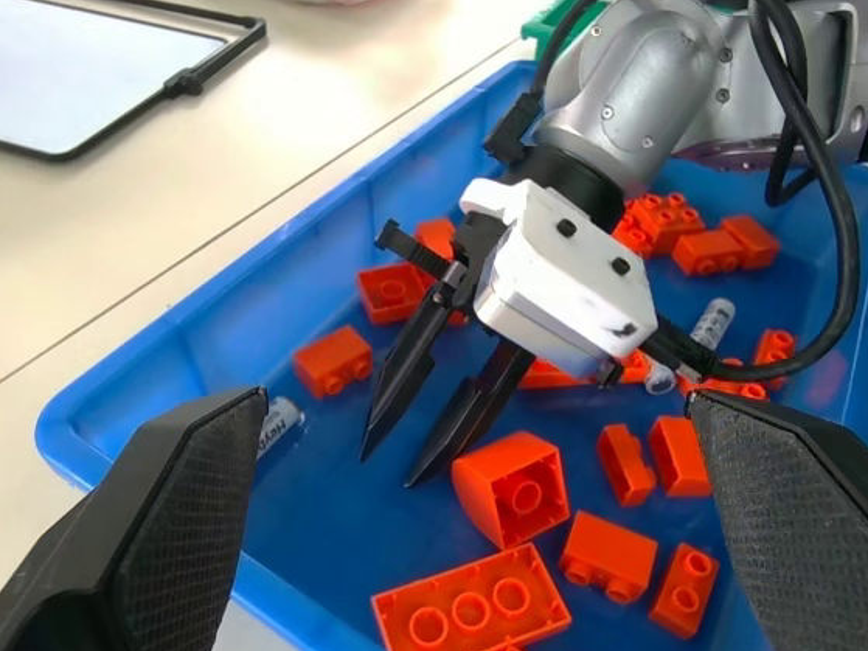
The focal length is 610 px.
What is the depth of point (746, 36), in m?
0.205
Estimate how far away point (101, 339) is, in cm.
27.6
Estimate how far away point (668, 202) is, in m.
0.336
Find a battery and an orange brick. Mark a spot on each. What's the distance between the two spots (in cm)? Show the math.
Battery: pixel (710, 328), depth: about 28.4 cm
Orange brick: pixel (611, 557), depth: about 20.7 cm
Offset in the image plane: about 10.8 cm
Depth offset = 28.4 - 20.7 = 7.7 cm
Distance = sqrt(offset in the image plane^2 + depth offset^2) = sqrt(10.8^2 + 7.7^2) = 13.3 cm
